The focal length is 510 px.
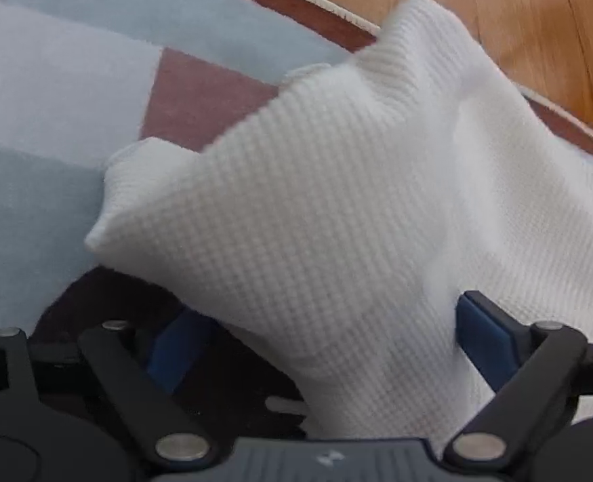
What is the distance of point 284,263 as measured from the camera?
0.388 ft

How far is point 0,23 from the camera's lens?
0.495 ft

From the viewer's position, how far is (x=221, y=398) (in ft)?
0.520

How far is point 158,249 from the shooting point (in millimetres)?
114

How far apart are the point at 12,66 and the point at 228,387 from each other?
13.4 centimetres

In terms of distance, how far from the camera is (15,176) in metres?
0.149

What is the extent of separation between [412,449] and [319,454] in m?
0.013

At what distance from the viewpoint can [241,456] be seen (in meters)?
0.066

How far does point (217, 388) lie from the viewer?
6.25 inches

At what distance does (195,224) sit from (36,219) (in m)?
0.073

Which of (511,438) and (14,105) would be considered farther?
(14,105)

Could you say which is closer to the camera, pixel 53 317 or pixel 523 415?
pixel 523 415

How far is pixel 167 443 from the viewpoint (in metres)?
0.069

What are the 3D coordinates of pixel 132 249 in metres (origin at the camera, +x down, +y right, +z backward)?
(0.002, -0.039, -0.116)

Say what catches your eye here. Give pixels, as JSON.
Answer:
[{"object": "white waffle-knit garment", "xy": [322, 198]}]

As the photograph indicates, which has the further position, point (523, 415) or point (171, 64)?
point (171, 64)

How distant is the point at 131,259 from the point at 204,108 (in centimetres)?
8.3

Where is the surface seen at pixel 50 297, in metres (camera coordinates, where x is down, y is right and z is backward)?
(0.019, -0.078, -0.148)
